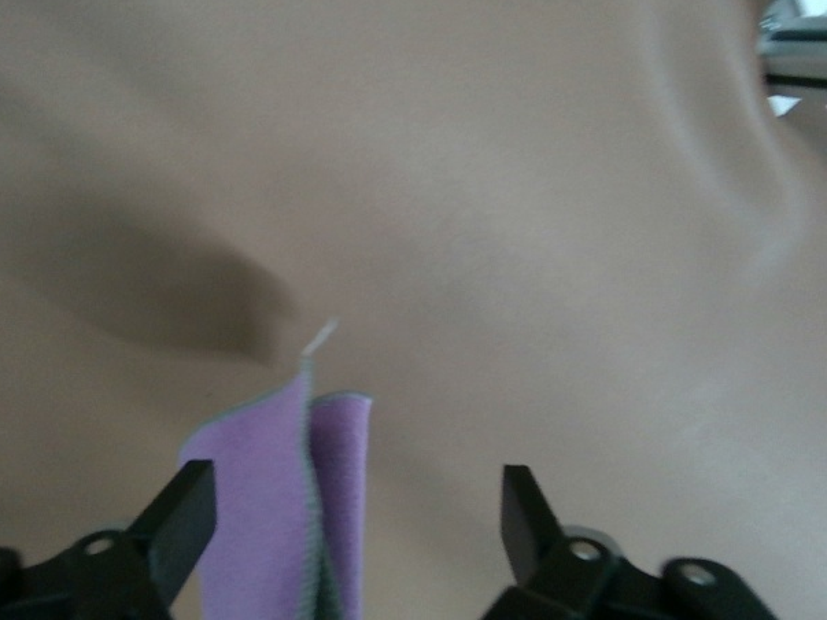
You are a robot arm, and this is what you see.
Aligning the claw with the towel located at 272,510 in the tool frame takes 3 centimeters left and 2 centimeters down.
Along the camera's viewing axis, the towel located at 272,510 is 20 centimeters out.
